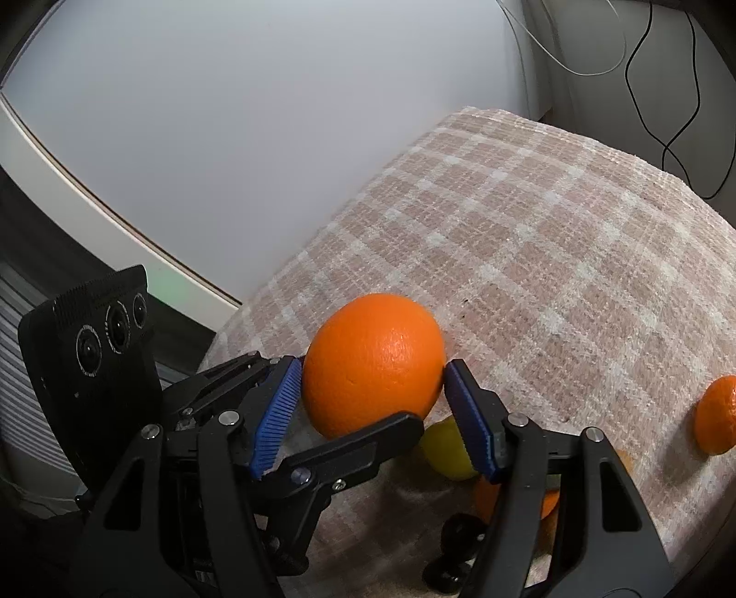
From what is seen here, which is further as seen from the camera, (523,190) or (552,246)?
(523,190)

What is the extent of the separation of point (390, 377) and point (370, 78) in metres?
0.269

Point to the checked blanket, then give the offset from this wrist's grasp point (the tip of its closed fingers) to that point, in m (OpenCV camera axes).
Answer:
[552,258], offset (0.108, -0.055, 0.014)

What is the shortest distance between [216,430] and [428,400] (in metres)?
0.080

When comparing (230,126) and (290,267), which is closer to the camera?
(230,126)

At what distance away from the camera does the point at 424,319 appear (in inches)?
4.64

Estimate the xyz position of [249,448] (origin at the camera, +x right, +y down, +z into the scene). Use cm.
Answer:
(-3.4, 4.4, 6.5)

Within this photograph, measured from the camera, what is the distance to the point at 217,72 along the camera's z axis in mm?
153

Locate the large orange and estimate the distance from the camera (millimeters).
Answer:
(373, 364), 102 millimeters

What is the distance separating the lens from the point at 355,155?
0.870ft

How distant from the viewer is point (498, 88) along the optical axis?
299 mm

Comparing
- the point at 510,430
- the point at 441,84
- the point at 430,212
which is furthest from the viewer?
the point at 441,84

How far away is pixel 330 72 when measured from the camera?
201mm

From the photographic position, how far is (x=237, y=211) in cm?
23.5

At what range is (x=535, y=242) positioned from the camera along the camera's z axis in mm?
153

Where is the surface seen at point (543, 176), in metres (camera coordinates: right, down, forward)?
(0.130, -0.085, 0.171)

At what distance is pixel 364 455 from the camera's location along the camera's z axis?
85 millimetres

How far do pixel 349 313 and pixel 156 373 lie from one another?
114mm

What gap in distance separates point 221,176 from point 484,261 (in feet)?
0.723
